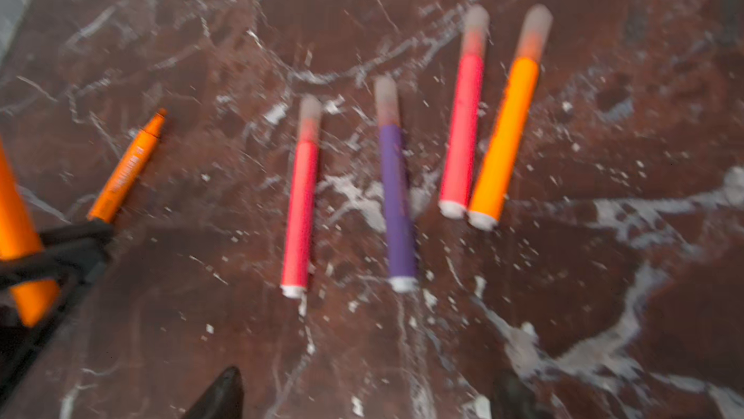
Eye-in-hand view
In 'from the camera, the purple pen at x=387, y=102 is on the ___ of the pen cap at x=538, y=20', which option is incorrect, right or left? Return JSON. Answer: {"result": "right"}
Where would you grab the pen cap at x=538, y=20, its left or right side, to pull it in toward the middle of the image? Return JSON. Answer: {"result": "left"}
